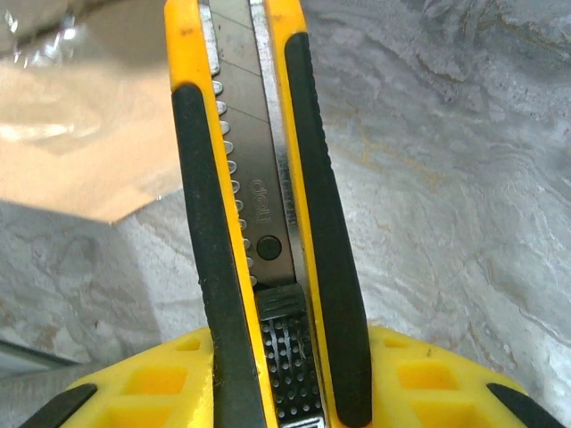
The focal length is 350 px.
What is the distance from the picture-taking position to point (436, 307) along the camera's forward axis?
23.8cm

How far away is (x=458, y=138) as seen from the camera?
0.253 metres

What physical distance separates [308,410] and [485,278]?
207 millimetres

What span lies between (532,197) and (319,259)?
0.241 m

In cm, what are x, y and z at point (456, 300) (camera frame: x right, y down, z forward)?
(11.7, 5.9, 23.8)

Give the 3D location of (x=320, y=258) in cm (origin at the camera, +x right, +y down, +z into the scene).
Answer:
(0.7, 0.9, 7.2)

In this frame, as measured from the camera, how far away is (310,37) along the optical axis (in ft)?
0.888

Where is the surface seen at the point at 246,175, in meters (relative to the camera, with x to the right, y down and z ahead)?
(-0.009, -0.009, 0.080)

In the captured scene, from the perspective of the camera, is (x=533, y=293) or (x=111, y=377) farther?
(x=533, y=293)

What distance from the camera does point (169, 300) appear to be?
24.9cm

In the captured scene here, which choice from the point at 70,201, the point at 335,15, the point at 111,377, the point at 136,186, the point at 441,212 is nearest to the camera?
the point at 111,377

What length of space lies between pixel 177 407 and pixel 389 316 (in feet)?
0.677

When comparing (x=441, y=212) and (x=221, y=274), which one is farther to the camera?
(x=441, y=212)

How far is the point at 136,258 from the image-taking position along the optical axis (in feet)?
0.837

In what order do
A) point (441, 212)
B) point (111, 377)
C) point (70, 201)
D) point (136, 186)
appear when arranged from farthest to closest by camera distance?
point (441, 212) → point (136, 186) → point (70, 201) → point (111, 377)

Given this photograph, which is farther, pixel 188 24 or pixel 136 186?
pixel 136 186

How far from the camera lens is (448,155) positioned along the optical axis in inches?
9.92

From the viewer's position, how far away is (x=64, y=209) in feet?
0.657

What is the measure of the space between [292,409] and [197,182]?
0.182 feet

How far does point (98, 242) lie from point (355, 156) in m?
0.201

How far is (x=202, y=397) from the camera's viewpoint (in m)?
0.060

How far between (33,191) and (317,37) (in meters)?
0.220

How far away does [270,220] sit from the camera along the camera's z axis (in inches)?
3.22
